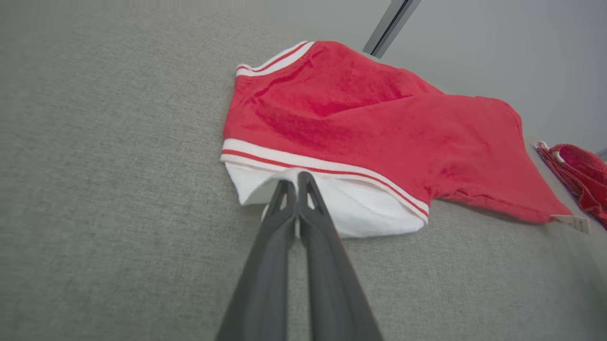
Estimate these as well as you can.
Q1. Is the gap between the camera and the point at (48, 276) smaller than 230 mm? Write 1 for yes and 0 for no.
A1. 1

Q2. Kindly provide the distance between the point at (235, 170) and the point at (48, 276).
A2. ~103 mm

Q3. how far apart the point at (505, 266) and the point at (381, 246)
A3. ~137 mm

Q4. I want to know how far the point at (526, 140) is from the camera.
A4. ~403 mm

Q5. Depth to the point at (235, 170), please.
A5. ~155 mm

